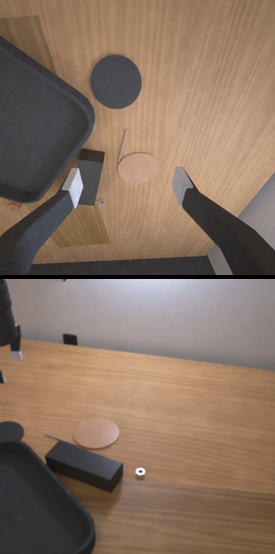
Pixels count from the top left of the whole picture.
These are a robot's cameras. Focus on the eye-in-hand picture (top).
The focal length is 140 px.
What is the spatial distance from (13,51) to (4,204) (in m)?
0.41

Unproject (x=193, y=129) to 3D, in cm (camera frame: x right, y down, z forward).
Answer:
(11.3, -1.8, 29.5)

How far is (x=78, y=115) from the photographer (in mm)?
243

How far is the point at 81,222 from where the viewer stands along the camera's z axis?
437mm

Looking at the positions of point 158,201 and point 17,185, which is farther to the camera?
point 158,201

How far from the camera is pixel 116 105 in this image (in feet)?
0.80

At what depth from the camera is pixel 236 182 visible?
0.41m

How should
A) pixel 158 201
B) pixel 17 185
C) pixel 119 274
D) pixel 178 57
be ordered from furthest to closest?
pixel 119 274, pixel 158 201, pixel 17 185, pixel 178 57

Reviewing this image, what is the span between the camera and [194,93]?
0.836ft

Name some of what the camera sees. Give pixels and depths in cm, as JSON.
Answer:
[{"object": "block", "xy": [89, 174], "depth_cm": 27.6}, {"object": "gear", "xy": [14, 206], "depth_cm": 33.5}, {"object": "nut", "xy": [102, 200], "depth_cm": 37.5}, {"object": "coaster", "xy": [115, 81], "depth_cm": 22.1}, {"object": "tray", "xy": [4, 113], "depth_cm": 22.2}]

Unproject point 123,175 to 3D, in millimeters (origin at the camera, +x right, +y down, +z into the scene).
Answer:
(-38, 94, 338)

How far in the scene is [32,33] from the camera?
0.17 metres

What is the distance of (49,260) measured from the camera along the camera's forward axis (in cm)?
57.5

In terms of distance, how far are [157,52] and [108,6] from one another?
3.42 inches

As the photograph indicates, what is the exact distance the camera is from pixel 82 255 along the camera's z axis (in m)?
0.58

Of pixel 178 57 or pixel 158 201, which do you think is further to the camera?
pixel 158 201

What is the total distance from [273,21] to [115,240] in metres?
0.70

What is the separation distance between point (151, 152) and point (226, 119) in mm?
163
